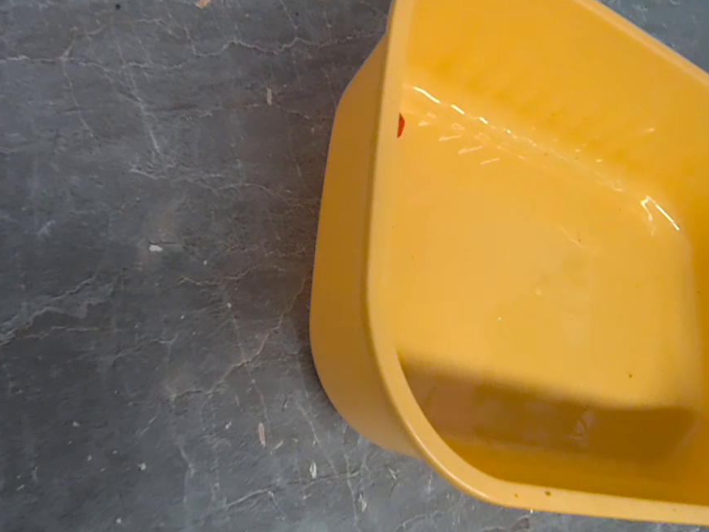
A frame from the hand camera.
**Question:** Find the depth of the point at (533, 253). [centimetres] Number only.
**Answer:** 25.4

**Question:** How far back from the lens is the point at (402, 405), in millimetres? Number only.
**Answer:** 132

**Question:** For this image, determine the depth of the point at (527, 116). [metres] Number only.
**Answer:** 0.258

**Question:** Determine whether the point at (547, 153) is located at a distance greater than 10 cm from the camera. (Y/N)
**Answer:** Y

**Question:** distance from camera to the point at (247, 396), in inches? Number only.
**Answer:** 7.1

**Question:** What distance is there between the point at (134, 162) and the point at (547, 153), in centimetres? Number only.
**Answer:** 19.1

